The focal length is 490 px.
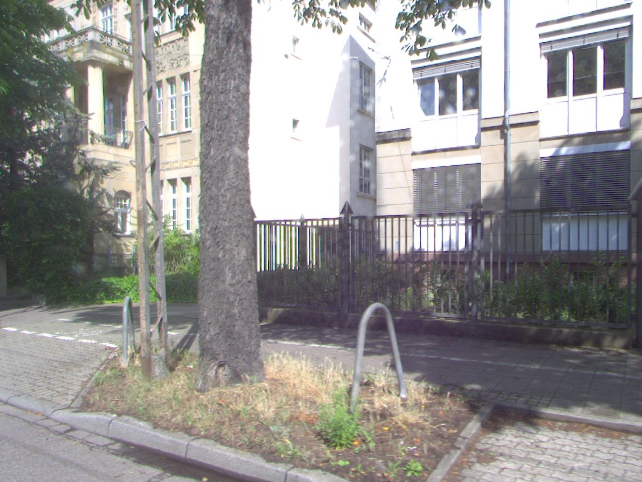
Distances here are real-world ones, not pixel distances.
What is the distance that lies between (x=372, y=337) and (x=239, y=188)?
3.95 meters

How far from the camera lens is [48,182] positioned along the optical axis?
59.0ft

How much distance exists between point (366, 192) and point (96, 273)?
12.6m

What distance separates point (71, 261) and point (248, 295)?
1144 cm

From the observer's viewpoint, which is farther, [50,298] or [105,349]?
[50,298]

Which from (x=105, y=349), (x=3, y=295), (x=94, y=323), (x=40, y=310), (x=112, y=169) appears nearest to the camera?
(x=105, y=349)

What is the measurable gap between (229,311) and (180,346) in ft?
11.0

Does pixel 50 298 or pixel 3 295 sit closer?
pixel 50 298

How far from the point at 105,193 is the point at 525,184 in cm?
1523

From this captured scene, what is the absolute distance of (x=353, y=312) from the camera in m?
9.24

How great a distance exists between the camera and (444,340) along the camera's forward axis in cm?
751

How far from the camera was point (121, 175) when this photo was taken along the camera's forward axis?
21600 millimetres

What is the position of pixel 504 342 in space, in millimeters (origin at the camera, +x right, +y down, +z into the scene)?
(2834, 1514, 7230)

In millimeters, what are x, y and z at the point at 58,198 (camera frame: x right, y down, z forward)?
(-7368, -1158, 14695)

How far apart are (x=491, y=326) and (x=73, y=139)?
54.5 ft

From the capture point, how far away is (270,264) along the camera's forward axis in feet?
33.5

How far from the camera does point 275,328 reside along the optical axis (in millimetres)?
9314

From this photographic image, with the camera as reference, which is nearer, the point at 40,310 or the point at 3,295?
the point at 40,310

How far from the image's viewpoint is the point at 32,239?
46.3 feet

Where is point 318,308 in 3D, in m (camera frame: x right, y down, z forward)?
(-0.04, 1.26, 9.51)

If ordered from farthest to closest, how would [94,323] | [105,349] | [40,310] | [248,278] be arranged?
[40,310] → [94,323] → [105,349] → [248,278]

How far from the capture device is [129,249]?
2157 centimetres

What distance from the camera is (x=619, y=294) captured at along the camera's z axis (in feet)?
21.6
